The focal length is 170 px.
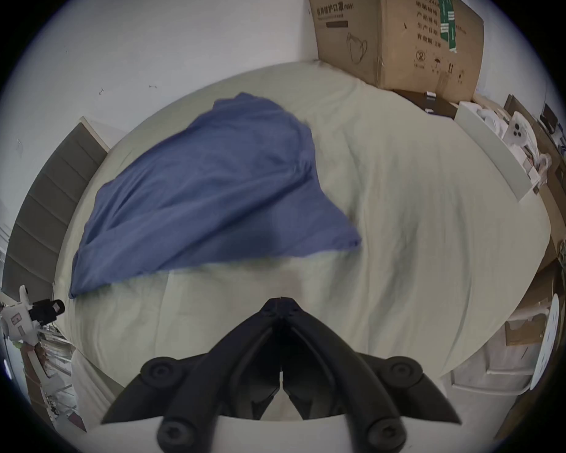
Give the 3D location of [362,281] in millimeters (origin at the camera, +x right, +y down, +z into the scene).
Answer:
(73, 50, 143)

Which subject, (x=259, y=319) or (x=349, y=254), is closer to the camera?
(x=259, y=319)

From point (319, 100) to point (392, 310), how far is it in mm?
415

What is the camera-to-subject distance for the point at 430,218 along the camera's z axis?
0.514 ft

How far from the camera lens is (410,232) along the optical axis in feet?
0.508

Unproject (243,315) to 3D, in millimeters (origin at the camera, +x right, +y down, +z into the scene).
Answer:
(-36, 84, 146)

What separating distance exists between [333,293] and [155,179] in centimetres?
37.0

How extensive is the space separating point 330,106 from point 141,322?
19.40 inches

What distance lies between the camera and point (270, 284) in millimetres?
157

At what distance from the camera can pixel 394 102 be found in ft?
0.972

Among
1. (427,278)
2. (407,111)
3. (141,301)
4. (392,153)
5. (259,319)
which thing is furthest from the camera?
(407,111)

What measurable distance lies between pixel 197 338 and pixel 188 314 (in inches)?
1.11

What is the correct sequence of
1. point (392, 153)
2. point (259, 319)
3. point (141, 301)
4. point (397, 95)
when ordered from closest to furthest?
point (259, 319), point (141, 301), point (392, 153), point (397, 95)

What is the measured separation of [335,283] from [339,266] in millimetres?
17

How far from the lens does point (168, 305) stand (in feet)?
0.525

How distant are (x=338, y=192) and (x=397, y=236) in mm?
83

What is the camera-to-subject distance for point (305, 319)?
0.079m

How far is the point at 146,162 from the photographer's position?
13.05 inches

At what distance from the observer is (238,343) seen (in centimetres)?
5.9

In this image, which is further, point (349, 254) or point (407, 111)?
point (407, 111)

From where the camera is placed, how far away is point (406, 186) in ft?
0.597

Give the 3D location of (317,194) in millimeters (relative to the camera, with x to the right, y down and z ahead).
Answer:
(39, -36, 192)
